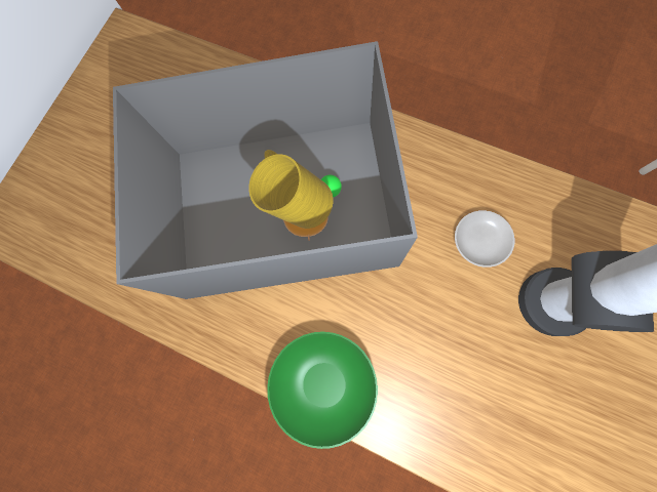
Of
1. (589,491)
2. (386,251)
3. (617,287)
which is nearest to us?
(617,287)

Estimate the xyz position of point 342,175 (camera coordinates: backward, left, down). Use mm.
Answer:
(-766, -27, -137)

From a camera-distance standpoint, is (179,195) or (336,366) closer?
(336,366)

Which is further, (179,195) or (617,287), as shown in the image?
(179,195)

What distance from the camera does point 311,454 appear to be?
1.45 meters

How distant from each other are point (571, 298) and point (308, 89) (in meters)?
0.52

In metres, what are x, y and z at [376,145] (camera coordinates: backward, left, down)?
(-0.740, -0.090, -0.190)

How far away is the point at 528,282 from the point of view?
67.3cm

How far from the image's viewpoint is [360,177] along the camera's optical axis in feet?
2.50

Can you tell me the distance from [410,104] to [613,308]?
1.45 metres

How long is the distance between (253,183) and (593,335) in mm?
622

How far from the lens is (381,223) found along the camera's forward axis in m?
0.74

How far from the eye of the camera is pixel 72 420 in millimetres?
1536

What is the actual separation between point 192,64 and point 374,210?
0.51 metres

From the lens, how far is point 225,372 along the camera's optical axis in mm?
700

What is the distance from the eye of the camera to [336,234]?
0.74 meters

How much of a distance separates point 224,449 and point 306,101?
1.33 m

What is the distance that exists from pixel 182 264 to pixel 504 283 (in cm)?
58.5

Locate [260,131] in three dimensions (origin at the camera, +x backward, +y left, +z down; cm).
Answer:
(-76.0, 13.2, -22.1)

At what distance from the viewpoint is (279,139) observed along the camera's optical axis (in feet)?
2.60

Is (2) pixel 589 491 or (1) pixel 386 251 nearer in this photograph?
(1) pixel 386 251

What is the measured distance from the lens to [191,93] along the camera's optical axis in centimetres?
62.3

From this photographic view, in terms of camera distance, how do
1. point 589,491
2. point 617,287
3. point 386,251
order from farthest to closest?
point 589,491
point 386,251
point 617,287
